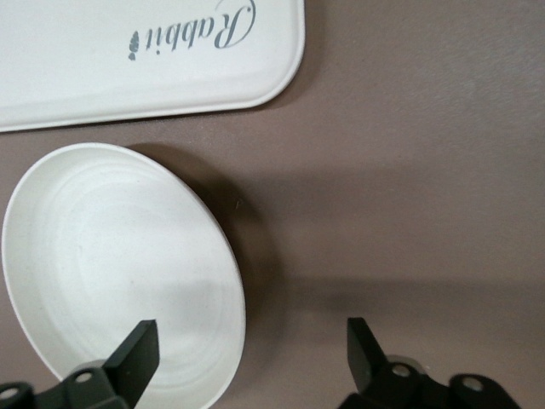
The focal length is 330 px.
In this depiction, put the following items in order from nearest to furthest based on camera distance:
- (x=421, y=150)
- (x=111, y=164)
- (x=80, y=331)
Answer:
(x=421, y=150)
(x=111, y=164)
(x=80, y=331)

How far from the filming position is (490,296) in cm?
16.9

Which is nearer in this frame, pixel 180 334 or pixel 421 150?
pixel 421 150

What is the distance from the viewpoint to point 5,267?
9.73 inches

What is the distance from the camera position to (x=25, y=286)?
0.255 meters

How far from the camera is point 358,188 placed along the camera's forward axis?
18.0 cm

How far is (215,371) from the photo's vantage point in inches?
8.44

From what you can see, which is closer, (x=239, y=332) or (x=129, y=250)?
(x=239, y=332)

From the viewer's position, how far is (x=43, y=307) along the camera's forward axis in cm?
26.0

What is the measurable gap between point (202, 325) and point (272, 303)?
55 mm

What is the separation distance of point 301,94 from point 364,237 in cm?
8.7

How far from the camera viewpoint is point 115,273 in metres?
0.245

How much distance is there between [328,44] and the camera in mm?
171

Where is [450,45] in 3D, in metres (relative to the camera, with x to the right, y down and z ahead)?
(0.083, -0.076, 0.154)

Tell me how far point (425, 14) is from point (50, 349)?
0.339 meters

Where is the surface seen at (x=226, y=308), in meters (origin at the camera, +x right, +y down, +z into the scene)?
(-0.031, 0.067, 0.214)

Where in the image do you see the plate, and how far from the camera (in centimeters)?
[111,256], 24.3 centimeters

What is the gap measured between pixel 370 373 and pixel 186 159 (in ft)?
0.523
